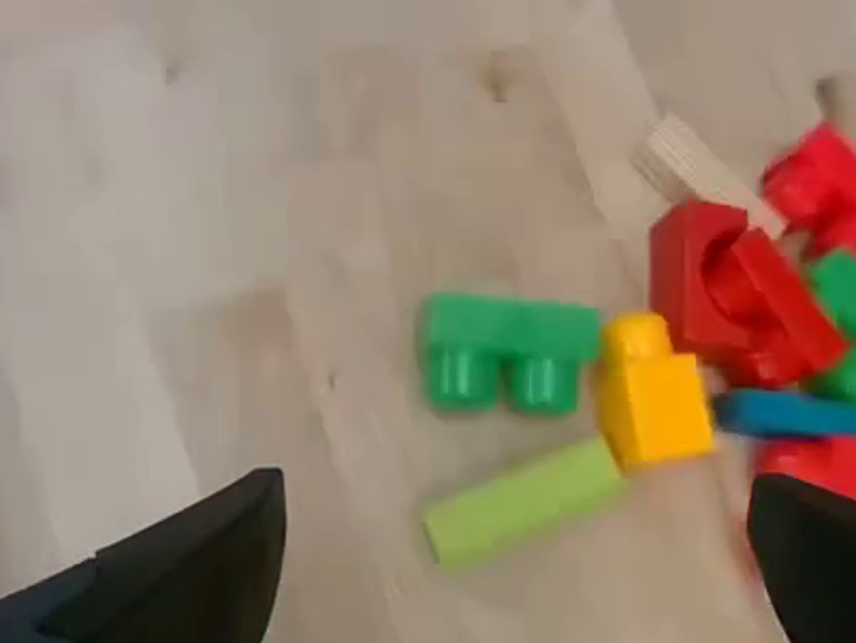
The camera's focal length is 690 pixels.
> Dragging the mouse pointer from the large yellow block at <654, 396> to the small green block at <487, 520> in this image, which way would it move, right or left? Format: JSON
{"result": "left"}
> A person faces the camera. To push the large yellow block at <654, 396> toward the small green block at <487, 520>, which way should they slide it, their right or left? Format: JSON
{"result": "right"}
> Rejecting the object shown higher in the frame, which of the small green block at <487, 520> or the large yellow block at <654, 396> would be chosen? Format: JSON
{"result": "the small green block"}
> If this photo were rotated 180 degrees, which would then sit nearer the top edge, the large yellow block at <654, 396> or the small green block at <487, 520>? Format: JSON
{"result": "the small green block"}
